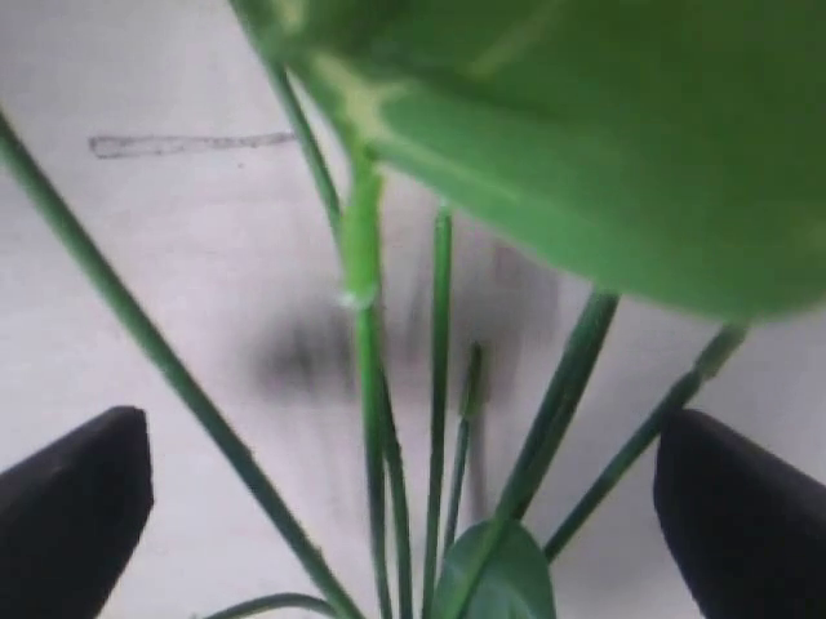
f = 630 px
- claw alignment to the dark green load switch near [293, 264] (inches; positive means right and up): Not visible
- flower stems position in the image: [368, 323]
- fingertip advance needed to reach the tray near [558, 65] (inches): Tray not found
